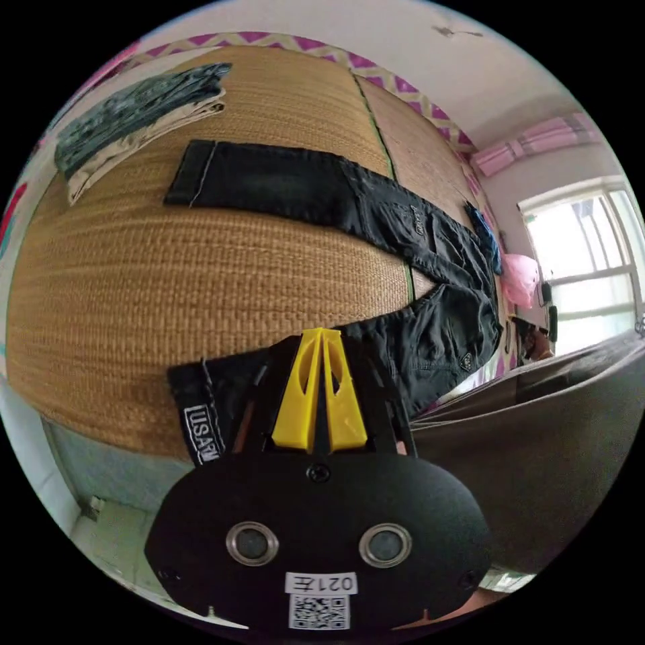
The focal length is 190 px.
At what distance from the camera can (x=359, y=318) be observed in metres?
0.289

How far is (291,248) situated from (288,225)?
0.038 metres

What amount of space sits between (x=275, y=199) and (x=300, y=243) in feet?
0.261

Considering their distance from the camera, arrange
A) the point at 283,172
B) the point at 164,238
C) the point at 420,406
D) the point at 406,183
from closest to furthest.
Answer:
the point at 164,238
the point at 283,172
the point at 420,406
the point at 406,183

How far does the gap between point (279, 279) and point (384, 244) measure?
0.711 feet

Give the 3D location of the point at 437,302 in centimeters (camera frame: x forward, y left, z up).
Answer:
(38.8, -25.9, 6.2)

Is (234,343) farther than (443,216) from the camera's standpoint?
No

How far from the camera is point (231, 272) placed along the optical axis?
8.40 inches

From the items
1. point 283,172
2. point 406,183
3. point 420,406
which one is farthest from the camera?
point 406,183

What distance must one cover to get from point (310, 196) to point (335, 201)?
44 millimetres

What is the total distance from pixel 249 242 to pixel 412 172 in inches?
23.85

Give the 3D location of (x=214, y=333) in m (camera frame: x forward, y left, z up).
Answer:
(0.200, 0.130, -0.005)

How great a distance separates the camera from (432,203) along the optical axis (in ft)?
1.556

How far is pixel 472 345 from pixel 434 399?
0.871 feet

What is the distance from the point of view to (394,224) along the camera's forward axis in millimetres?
350

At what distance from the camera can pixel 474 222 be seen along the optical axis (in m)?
0.647

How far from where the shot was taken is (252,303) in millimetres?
222

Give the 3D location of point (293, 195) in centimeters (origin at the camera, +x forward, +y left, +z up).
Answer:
(24.8, 4.8, 20.6)

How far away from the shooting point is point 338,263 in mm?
281

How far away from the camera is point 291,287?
246mm

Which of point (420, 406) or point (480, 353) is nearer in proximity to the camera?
point (420, 406)

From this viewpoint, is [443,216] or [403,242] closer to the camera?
[403,242]

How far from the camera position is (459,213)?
60.2 centimetres
